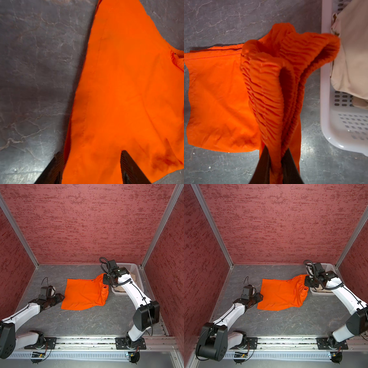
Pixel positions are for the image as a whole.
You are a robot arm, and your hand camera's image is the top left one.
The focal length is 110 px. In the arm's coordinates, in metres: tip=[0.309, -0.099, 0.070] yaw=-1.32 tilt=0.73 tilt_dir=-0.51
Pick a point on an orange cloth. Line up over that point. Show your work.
Orange cloth: pixel (131, 98)
Where the gripper would land: (67, 137)
Offset right in the image ≈ 0.113 m
Offset up in the image ≈ 0.047 m
Image right, in the arm's axes = (cos(yaw), sin(yaw)) = (cos(-1.32), sin(-1.32)) = (0.248, -0.969)
Image up, in the arm's axes = (-sin(yaw), cos(yaw)) = (0.969, 0.248)
Move = offset right · image right + offset up · image up = 0.113 · (0.248, -0.969) + 0.047 · (0.969, 0.248) = (0.074, -0.098) m
Target = tip + move = (0.309, -0.099) + (0.074, -0.098) = (0.383, -0.197) m
Distance to move = √(0.074² + (-0.098)²) = 0.123 m
Lined up already (within 0.02 m)? 0.123 ≥ 0.02, so no
